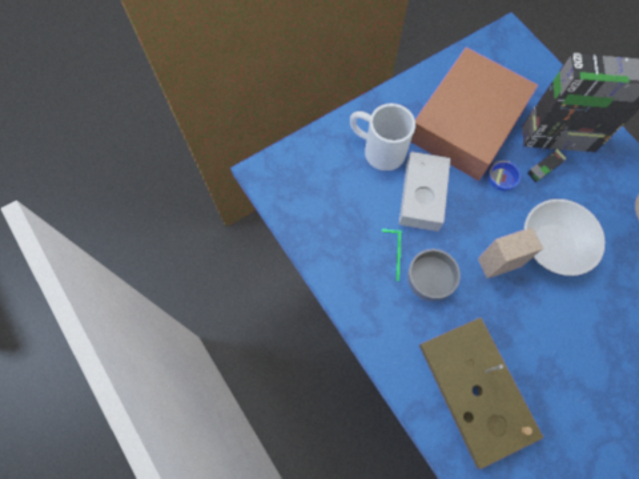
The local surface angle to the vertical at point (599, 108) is 0°.
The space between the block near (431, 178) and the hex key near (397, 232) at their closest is 1.1cm.
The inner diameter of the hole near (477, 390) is 1.6cm.
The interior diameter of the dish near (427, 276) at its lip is 7.2cm.
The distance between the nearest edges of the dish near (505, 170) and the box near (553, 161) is 2.2cm.
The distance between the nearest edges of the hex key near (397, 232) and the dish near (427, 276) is 1.2cm.
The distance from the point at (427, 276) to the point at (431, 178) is 15.7cm.
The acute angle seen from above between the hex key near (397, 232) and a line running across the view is 85°.
